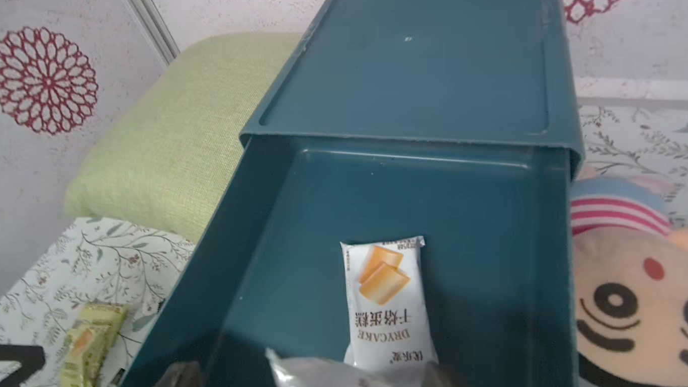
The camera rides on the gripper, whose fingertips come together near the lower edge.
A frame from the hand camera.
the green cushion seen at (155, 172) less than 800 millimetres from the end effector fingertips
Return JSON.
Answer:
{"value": true}
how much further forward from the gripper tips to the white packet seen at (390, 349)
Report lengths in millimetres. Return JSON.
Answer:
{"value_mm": 61}
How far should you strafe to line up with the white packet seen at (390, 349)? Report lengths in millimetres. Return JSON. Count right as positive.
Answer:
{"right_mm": 40}
